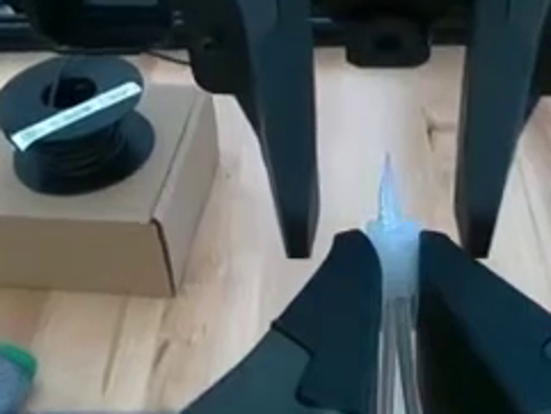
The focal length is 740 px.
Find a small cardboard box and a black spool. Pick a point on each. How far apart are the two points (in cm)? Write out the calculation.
Small cardboard box: at (101, 241), depth ≈ 33.1 cm
Black spool: at (97, 149), depth ≈ 33.5 cm
Offset in the image plane ≈ 4.1 cm
Depth offset = 33.5 − 33.1 = 0.4 cm
Straight-line distance = √(offset in the image plane² + depth offset²) = √(4.1² + 0.4²) = 4.1 cm
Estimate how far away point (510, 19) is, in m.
0.134
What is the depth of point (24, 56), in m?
0.522
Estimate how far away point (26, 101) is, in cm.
33.3
